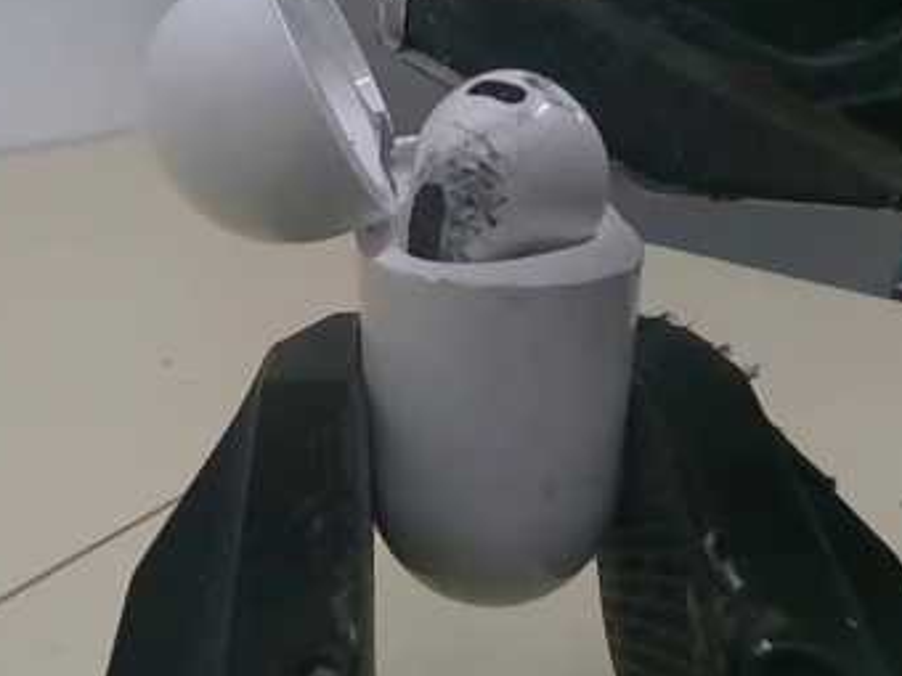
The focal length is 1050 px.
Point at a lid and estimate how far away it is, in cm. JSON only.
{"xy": [269, 123], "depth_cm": 6.6}
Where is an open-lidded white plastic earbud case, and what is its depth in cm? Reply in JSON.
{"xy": [492, 356], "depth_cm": 6.7}
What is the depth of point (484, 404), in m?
0.07
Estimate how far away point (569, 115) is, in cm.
7.1
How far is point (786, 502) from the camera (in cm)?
6.8
